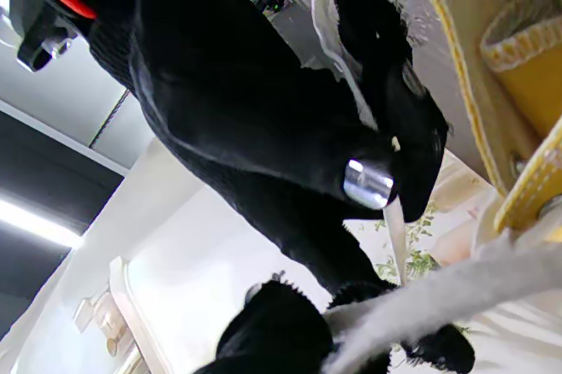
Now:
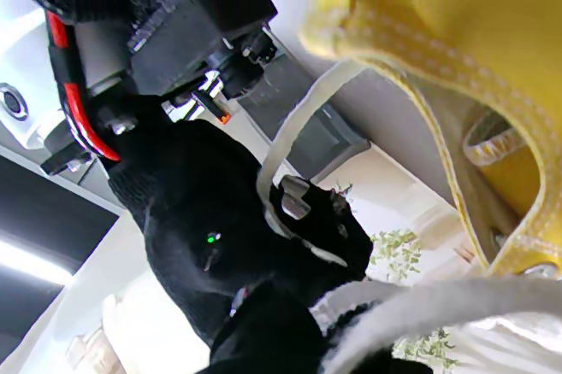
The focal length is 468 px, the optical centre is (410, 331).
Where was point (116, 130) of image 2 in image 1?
moved
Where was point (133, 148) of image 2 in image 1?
moved
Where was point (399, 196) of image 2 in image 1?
hidden
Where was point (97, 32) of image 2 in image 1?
out of view
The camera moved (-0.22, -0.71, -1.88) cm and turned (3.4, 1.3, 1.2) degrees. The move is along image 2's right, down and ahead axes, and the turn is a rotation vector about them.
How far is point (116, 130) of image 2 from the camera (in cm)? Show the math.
In image 1: it moved, so can't triangulate
Depth ≈ 16.9 cm
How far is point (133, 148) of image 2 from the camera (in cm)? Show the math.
In image 1: it moved, so can't triangulate
Depth ≈ 17.5 cm
